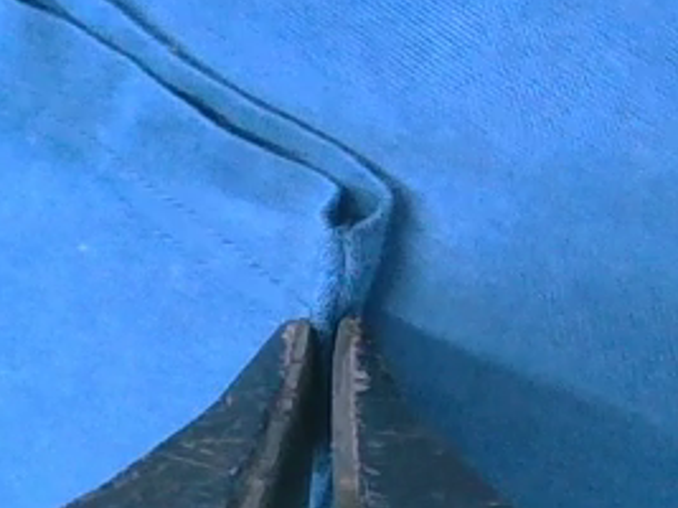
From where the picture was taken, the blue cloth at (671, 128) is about 12cm away.
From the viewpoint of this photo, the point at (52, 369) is 18cm away.
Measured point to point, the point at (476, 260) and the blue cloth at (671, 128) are 3cm apart.
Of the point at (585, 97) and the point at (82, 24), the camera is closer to the point at (585, 97).
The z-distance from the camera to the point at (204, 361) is 16cm.
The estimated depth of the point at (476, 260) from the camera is 14cm.
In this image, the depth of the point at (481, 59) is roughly 13cm.
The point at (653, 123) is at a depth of 12cm.
